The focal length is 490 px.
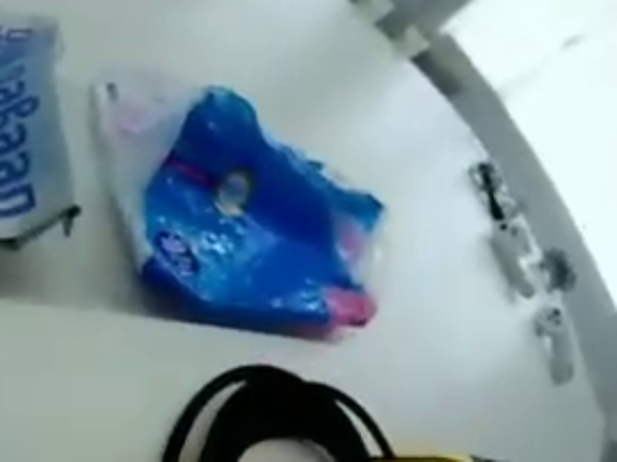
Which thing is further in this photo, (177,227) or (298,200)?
(298,200)

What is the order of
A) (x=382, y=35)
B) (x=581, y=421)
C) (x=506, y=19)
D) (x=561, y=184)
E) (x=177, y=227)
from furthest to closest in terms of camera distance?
(x=506, y=19)
(x=561, y=184)
(x=382, y=35)
(x=581, y=421)
(x=177, y=227)

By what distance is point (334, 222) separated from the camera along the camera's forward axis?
0.756ft

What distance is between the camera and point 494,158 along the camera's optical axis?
2284 millimetres

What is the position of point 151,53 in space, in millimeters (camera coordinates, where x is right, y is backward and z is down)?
(-78, -235, -95)

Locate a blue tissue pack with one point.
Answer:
[247,209]

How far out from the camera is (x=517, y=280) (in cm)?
69.2

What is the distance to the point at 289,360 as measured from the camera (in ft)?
0.606

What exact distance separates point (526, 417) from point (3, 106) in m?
0.505

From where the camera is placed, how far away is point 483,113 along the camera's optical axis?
2.363 metres

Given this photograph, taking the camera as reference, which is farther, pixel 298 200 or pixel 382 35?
pixel 382 35

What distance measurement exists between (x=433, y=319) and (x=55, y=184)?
0.283 metres

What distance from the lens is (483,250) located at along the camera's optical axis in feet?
2.050

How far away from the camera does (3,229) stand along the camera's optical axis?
98 millimetres

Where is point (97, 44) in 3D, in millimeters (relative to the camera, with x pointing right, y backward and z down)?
(-95, -202, -91)

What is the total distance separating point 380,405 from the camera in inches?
8.71

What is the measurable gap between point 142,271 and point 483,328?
0.380m

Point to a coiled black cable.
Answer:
(270,399)

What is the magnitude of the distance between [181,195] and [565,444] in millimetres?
664
